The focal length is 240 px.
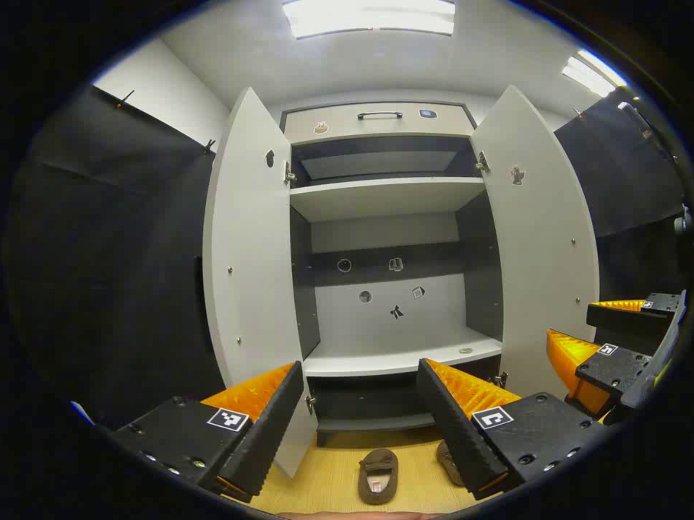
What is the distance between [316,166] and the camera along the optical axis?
26.06 inches

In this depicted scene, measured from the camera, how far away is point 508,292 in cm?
39.3

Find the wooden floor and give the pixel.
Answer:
(331, 477)

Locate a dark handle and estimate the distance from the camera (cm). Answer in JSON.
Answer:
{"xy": [379, 114], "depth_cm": 54.8}

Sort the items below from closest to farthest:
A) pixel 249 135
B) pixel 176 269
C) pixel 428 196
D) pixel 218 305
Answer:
pixel 218 305
pixel 249 135
pixel 428 196
pixel 176 269

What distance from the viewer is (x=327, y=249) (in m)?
0.715

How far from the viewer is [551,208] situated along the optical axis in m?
0.249

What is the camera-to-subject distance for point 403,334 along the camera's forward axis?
0.676m

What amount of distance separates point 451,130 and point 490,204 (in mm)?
290

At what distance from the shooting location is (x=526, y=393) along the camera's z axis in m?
0.264

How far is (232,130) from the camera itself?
250mm

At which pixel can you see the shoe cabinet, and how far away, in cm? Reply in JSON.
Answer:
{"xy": [385, 239], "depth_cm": 70.7}

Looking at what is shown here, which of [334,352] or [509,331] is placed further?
[334,352]

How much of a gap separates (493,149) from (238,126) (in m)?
0.513

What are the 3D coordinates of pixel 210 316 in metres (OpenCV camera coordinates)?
(-0.150, 0.069, 0.212)

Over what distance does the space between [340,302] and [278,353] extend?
1.176 feet

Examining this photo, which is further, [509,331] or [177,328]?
[177,328]

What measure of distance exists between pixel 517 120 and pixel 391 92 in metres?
2.015

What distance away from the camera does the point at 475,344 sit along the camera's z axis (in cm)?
45.4

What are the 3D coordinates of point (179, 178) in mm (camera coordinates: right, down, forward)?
(-752, -408, 761)
